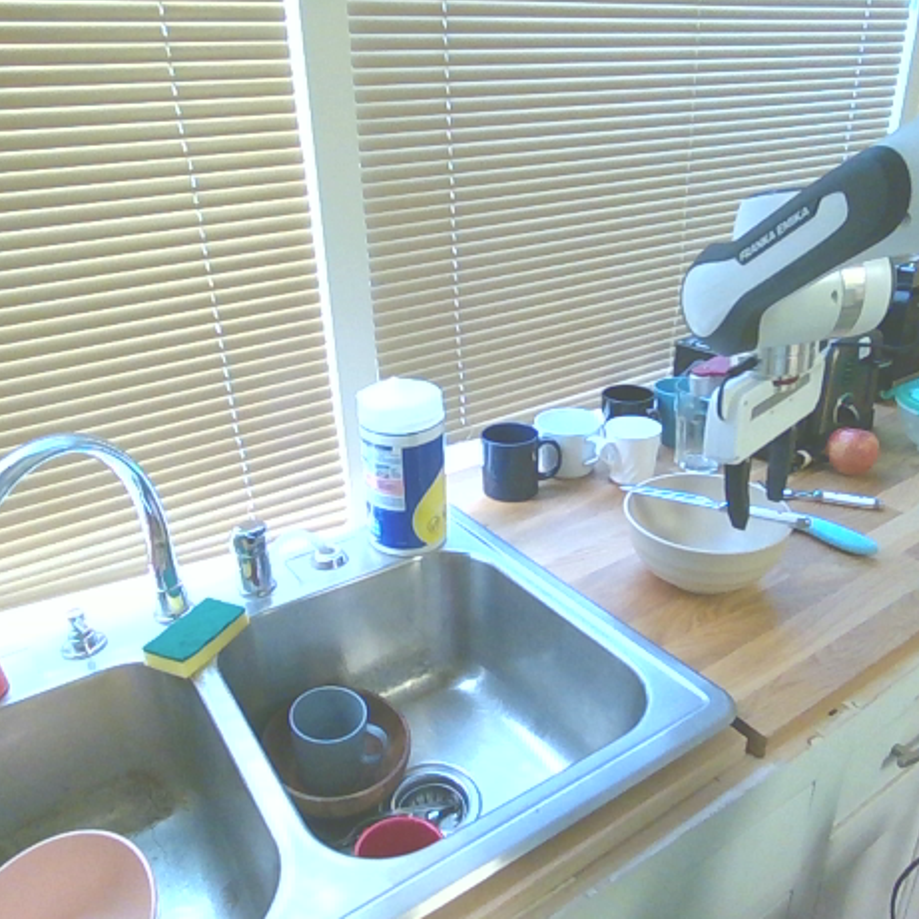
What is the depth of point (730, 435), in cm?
77.4
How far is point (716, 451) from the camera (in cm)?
78.9
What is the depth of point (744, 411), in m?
0.777
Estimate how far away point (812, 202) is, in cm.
55.2
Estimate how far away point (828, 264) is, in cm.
55.7
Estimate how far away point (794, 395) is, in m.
0.849
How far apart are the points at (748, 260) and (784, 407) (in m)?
0.272
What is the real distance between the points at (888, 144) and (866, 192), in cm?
3.3
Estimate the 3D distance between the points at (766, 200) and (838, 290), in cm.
12.6
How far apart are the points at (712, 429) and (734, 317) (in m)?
0.164
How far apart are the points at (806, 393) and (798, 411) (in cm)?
2.3
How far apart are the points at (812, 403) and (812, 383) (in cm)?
2.5
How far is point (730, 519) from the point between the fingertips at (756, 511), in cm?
4.9
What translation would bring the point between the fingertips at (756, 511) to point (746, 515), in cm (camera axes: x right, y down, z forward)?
-2.8, 0.0, -4.3
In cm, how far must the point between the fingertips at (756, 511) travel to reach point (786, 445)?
8.0
